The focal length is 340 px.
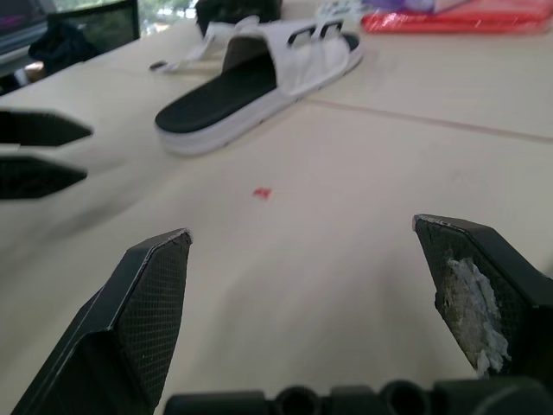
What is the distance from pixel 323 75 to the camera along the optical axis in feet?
1.036

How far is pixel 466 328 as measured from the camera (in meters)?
0.075

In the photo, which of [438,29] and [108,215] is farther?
[438,29]

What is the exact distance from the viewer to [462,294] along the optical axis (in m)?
0.076

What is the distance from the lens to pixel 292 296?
154 millimetres

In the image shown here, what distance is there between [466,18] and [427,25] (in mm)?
40

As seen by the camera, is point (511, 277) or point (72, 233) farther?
point (72, 233)

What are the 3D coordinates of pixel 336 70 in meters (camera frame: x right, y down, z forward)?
(0.056, -0.131, 0.321)

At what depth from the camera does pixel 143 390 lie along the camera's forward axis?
6.6cm

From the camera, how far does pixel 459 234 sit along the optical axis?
3.05 inches

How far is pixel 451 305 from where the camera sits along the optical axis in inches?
3.20

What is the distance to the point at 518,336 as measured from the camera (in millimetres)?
60

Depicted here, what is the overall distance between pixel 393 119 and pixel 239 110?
0.123m

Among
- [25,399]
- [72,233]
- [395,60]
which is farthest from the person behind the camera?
[395,60]

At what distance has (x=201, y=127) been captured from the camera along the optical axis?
26.9cm

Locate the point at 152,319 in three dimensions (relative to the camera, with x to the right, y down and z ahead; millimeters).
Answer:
(-27, 24, 72)

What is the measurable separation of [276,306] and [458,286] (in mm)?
88

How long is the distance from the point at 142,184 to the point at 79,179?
1.89 inches

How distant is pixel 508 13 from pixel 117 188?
0.400m

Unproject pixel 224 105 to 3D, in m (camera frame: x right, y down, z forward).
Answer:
(-0.045, -0.086, 0.280)

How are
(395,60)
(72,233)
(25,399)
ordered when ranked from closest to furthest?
(25,399) < (72,233) < (395,60)

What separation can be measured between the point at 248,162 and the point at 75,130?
0.139 meters

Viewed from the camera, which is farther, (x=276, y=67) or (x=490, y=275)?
(x=276, y=67)
